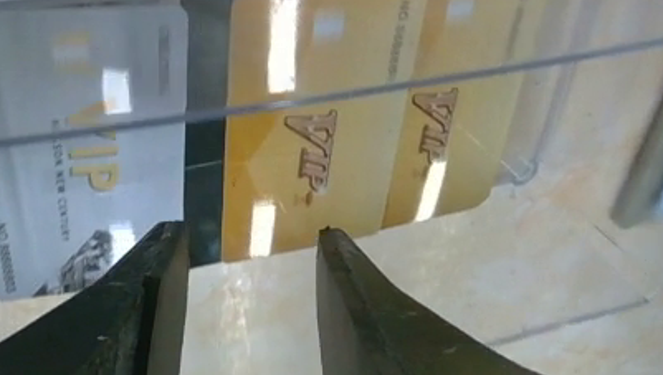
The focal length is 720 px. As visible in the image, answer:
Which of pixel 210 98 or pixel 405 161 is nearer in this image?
pixel 210 98

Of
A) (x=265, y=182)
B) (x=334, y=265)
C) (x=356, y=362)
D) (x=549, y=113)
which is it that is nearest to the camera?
(x=356, y=362)

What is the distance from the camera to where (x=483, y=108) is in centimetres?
23.1

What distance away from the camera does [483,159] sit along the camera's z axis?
0.24m

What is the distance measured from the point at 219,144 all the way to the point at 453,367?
0.402 ft

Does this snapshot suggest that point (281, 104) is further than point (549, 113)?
No

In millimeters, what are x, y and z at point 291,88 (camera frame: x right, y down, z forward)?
(-11, -26, 189)

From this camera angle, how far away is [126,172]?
7.19 inches

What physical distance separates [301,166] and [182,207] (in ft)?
0.12

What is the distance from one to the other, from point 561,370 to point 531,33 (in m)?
0.22

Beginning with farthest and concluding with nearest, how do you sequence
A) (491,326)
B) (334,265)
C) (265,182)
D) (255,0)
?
(491,326), (265,182), (255,0), (334,265)

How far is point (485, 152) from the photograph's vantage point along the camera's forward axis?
24.3 cm

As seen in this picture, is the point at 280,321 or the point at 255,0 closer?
the point at 255,0

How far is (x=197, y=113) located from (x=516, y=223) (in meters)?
0.16

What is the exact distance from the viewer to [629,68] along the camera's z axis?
0.857 feet

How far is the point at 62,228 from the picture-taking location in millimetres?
186

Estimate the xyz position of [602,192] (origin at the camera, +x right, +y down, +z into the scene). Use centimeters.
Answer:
(10.8, 0.2, 30.2)

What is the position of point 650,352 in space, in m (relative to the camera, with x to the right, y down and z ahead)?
(0.172, 0.090, 0.415)

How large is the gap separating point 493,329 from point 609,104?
0.12 m

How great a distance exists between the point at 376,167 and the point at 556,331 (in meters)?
0.18

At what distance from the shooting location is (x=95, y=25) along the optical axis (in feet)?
0.52

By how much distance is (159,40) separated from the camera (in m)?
0.17

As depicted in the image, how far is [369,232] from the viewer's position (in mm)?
238
